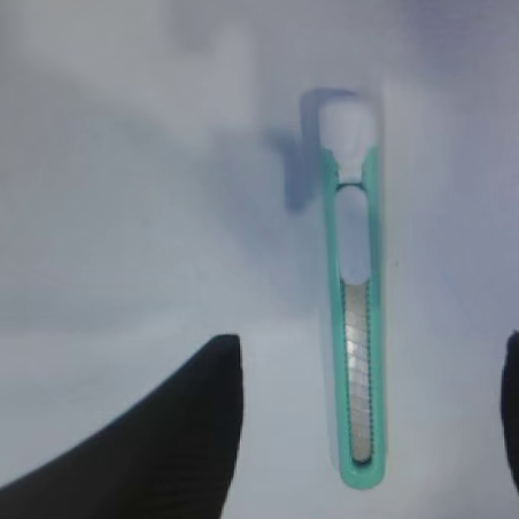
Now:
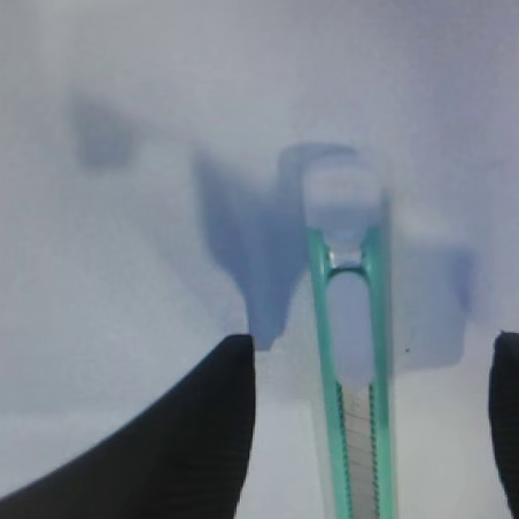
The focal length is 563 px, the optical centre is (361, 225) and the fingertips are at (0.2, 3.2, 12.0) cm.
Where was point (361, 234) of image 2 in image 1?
[362, 155]
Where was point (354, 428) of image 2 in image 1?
[353, 311]
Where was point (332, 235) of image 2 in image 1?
[340, 156]
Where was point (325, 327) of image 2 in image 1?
[333, 232]
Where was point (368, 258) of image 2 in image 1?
[367, 176]
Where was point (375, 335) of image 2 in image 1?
[371, 241]
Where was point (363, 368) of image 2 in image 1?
[361, 266]
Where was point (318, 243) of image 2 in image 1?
[329, 162]
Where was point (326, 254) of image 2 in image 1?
[335, 171]
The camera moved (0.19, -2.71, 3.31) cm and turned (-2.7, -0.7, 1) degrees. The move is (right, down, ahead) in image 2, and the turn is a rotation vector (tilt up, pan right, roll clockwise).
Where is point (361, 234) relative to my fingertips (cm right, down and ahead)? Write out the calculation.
In image 1: (362, 155)
Lens distortion: small
With the camera's turn undone = (362, 155) rotated by (2.7, 0.7, -1) degrees = (367, 128)
Parallax in y = 128 − 234 = -106 px
Pixels from centre = 128 − 225 = -97 px
Depth = (focal length × move down − pixels from centre × move ahead) / parallax = (563 × (-2.71) − (-97) × 3.31) / (-106) = (-1525.73 − (-321.07)) / (-106) = -1204.66 / (-106) = 11.4 cm
Right of the camera = (x − centre x) × depth / focal length = (361 − 361) × 11.4 / 563 = 0.0 cm
Down from the camera = (y − centre y) × depth / focal length = (234 − 225) × 11.4 / 563 = 0.2 cm
Offset = (right, down, depth) − fingertips = (0.0, 0.2, 11.4) − (0.2, 3.2, 12.0) = (-0.2, -3.0, -0.6) cm
Is that point where the fingertips would close? no
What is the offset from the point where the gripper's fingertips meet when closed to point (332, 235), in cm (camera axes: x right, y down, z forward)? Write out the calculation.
In image 1: (340, 156)
Lens distortion: small
With the camera's turn undone = (340, 156) rotated by (2.7, 0.7, -1) degrees = (345, 129)
Parallax in y = 129 − 235 = -106 px
Pixels from centre = 129 − 225 = -96 px
Depth = (focal length × move down − pixels from centre × move ahead) / parallax = (563 × (-2.71) − (-96) × 3.31) / (-106) = (-1525.73 − (-317.76)) / (-106) = -1207.97 / (-106) = 11.4 cm
Right of the camera = (x − centre x) × depth / focal length = (332 − 361) × 11.4 / 563 = -0.6 cm
Down from the camera = (y − centre y) × depth / focal length = (235 − 225) × 11.4 / 563 = 0.2 cm
Offset = (right, down, depth) − fingertips = (-0.6, 0.2, 11.4) − (0.2, 3.2, 12.0) = (-0.8, -3.0, -0.6) cm
Is that point where the fingertips would close? no
